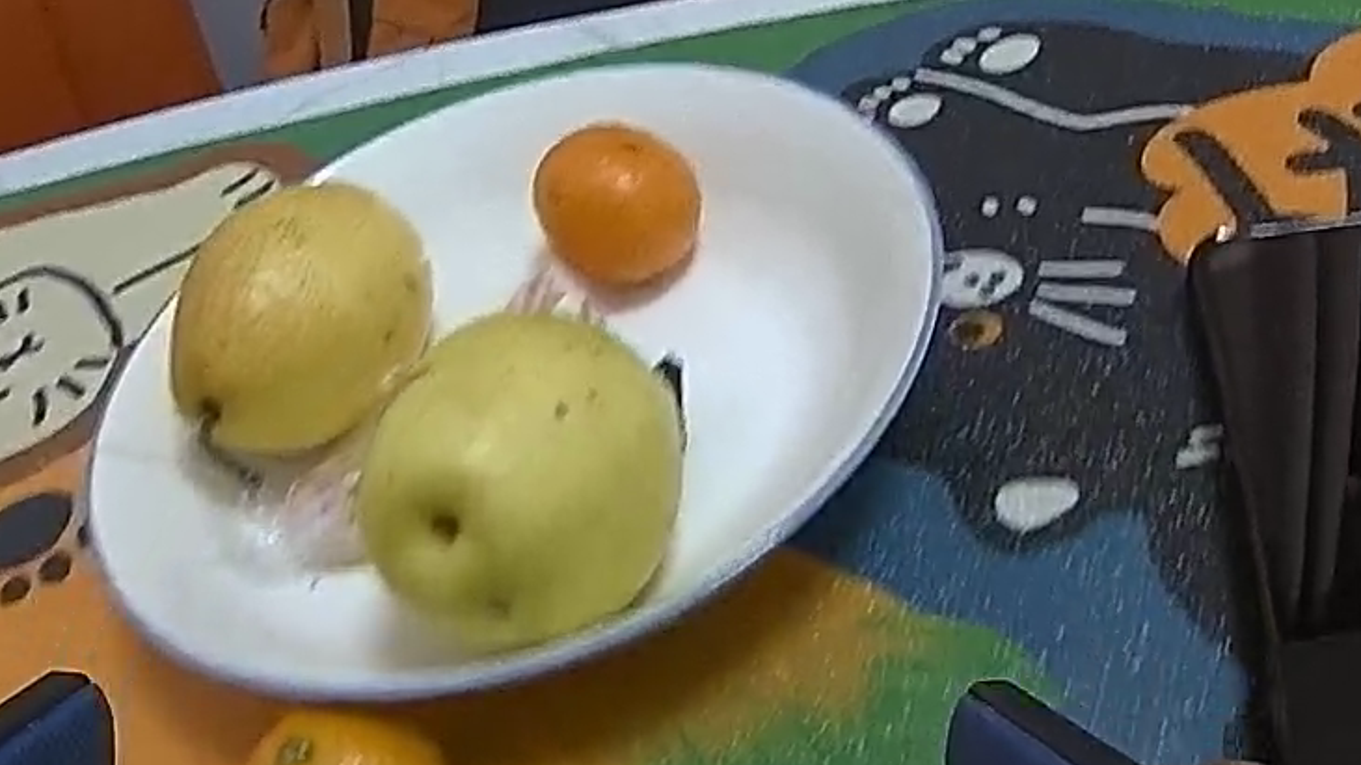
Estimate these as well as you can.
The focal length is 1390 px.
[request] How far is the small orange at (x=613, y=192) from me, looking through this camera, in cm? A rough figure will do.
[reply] ~34 cm
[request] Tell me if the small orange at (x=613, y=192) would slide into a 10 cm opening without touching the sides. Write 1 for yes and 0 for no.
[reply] 1
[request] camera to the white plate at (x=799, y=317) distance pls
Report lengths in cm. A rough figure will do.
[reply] ~33 cm
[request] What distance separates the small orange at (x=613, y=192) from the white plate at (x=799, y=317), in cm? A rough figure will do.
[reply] ~6 cm
